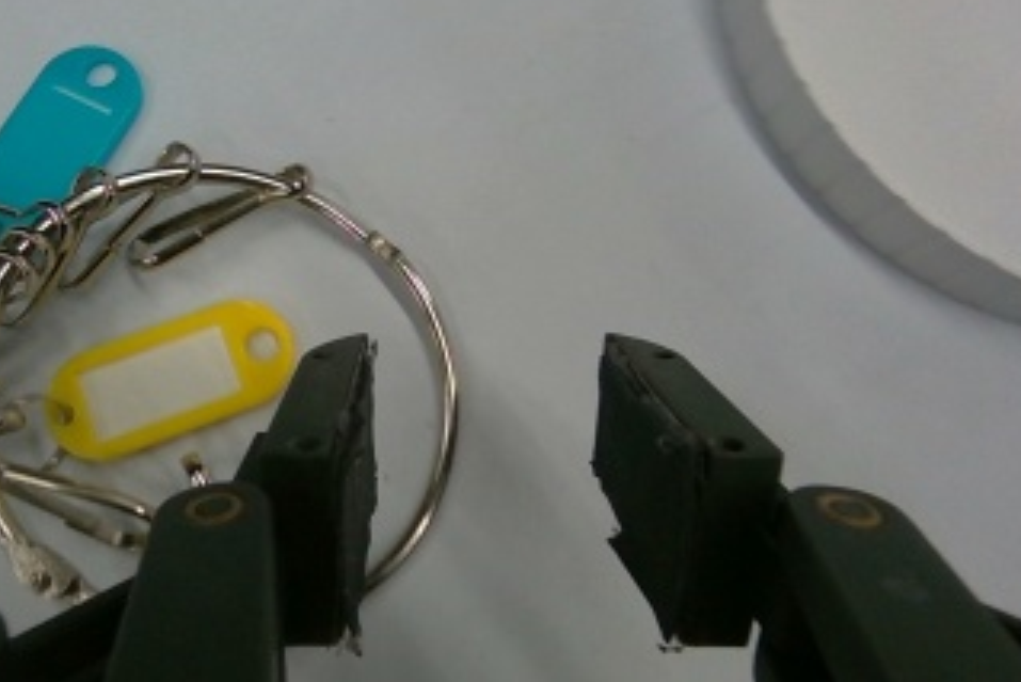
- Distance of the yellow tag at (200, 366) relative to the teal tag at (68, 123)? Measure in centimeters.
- ~5.7 centimeters.
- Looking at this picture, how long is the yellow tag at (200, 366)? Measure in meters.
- ~0.047 meters.
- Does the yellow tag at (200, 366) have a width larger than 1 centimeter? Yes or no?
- Yes.
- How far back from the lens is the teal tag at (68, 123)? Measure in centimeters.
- ~14.1 centimeters.
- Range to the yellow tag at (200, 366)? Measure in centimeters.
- ~13.5 centimeters.
